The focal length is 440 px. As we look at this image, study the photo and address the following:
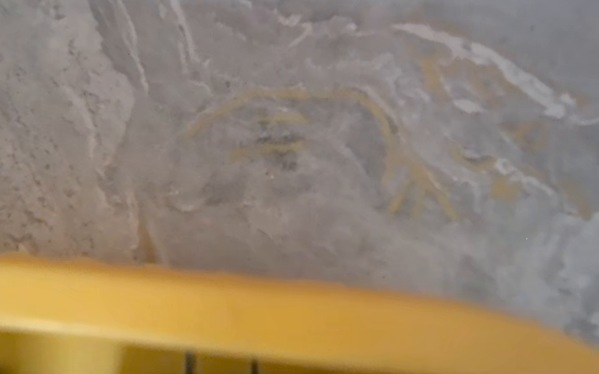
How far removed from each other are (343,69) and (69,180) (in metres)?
0.071

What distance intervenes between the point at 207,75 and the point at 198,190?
0.086 feet

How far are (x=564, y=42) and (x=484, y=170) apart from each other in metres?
0.032

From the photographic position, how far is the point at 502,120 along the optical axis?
4.22 inches

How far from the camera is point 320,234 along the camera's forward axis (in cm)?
10.5

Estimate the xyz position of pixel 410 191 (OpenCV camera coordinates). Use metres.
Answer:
(0.024, 0.001, 0.106)

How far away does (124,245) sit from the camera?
0.102 metres

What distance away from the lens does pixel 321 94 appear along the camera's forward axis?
0.105m

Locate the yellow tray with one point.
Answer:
(229, 309)

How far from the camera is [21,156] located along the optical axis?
10.1 cm

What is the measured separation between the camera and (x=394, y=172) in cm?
10.6

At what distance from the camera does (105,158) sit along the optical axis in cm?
10.2

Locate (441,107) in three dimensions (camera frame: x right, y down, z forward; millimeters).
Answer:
(31, -17, 107)

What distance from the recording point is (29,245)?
3.96 inches

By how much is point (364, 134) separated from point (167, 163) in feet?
0.155
